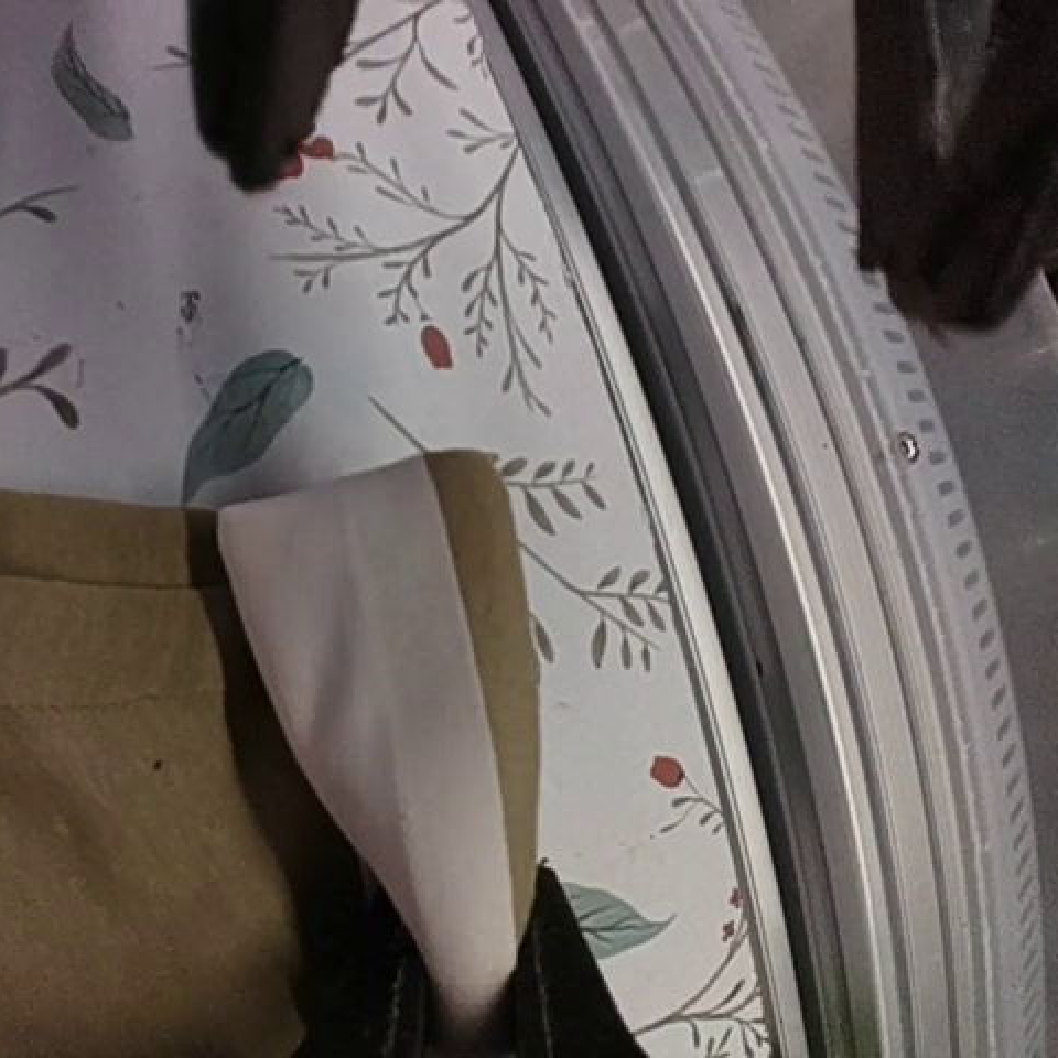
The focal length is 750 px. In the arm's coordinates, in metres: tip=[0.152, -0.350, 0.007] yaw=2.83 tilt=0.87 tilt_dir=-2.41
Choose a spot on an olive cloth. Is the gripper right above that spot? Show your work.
Olive cloth: pixel (56, 838)
Spot straight below the gripper: (470, 898)
Error right in the picture ≈ -0.054 m
Error up in the picture ≈ 0.009 m
Picture right, in the arm's axes = (cos(yaw), sin(yaw)) = (cos(2.83), sin(2.83)) = (-0.952, 0.307)
Picture up, in the arm's axes = (-sin(yaw), cos(yaw)) = (-0.307, -0.952)
Move = error right × picture right + error up × picture up = -0.054 × (-0.952, 0.307) + 0.009 × (-0.307, -0.952) = (0.049, -0.025) m
Goal = tip + move = (0.152, -0.350) + (0.049, -0.025) = (0.201, -0.375) m
Length of the move = √(0.049² + (-0.025)²) = 0.055 m
Lined up (within 0.02 m)? 0.055 ≥ 0.02, so no
